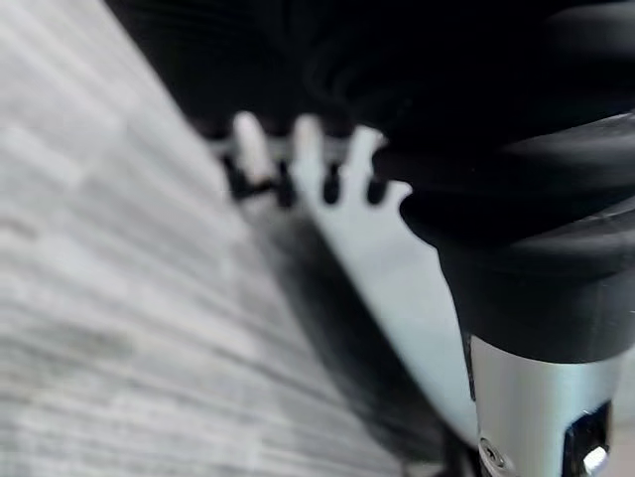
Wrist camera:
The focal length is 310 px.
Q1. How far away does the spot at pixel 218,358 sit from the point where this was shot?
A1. Approx. 0.362 meters.

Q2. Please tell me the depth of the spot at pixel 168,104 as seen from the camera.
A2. Approx. 0.543 meters.

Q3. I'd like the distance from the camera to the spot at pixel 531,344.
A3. Approx. 0.086 meters.

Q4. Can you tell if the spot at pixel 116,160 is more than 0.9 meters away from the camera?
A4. No.

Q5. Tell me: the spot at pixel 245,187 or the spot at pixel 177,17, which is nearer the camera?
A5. The spot at pixel 177,17.

